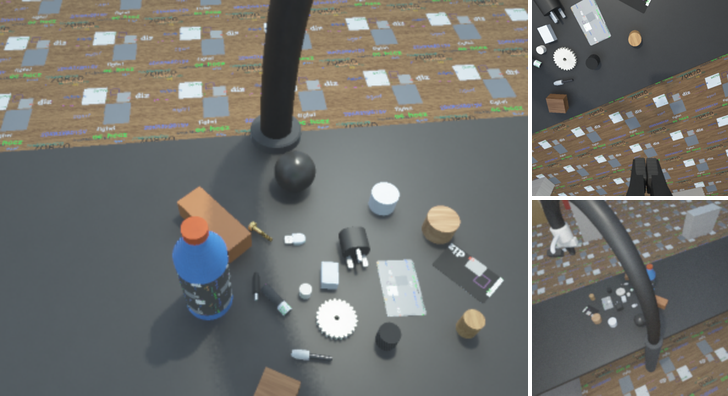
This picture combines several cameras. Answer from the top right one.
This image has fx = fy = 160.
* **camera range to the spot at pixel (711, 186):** 170.7 cm.
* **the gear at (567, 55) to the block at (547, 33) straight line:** 5.9 cm.
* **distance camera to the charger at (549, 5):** 30.4 cm.
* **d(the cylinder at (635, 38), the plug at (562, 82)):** 21.8 cm.
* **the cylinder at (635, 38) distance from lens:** 33.1 cm.
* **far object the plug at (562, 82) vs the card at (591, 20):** The plug.
